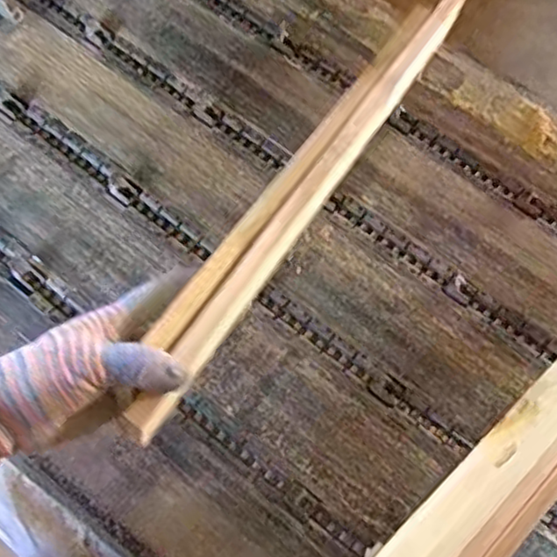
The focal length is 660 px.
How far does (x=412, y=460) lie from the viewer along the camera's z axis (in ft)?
1.818

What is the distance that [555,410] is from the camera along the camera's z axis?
0.462 metres

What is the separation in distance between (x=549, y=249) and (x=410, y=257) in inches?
5.54

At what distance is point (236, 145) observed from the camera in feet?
2.293

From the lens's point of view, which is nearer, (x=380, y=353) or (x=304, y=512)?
(x=304, y=512)

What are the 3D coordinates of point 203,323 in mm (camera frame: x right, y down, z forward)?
(-47, 28, 418)

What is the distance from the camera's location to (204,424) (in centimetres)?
56.0

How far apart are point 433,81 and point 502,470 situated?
18.35 inches

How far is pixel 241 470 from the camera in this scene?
1.800 feet

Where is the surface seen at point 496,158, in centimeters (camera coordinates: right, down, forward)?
(23.1, -12.7, 69.7)

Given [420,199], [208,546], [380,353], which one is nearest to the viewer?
[208,546]

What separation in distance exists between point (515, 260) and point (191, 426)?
0.345 meters

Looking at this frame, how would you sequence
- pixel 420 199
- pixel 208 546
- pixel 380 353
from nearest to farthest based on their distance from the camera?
pixel 208 546 → pixel 380 353 → pixel 420 199

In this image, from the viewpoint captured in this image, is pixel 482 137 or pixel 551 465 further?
pixel 482 137

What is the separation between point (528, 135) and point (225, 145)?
1.069 ft

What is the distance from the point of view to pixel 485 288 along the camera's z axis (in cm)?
62.5

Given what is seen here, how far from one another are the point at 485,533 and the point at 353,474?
0.173 m

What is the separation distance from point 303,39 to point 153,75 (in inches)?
6.90

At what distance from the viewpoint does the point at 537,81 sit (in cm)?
185.9

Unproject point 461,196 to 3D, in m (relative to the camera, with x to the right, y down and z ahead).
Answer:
(0.187, -0.083, 0.672)

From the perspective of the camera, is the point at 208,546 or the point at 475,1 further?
the point at 475,1

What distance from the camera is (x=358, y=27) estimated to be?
77.1 centimetres

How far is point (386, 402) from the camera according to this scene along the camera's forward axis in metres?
0.577
